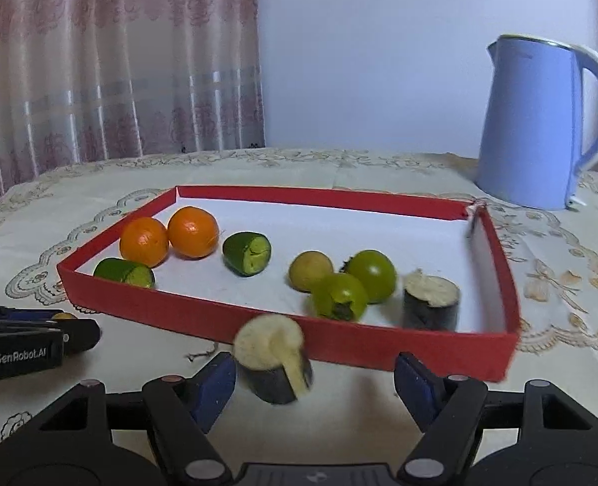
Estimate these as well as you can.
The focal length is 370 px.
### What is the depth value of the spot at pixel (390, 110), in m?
1.125 m or so.

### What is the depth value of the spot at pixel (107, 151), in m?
1.026 m or so.

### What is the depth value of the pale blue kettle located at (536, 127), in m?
0.392 m or so.

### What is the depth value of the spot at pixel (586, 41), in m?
0.666 m or so.

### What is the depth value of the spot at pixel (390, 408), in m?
0.171 m or so.

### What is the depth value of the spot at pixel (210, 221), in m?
0.306 m or so.

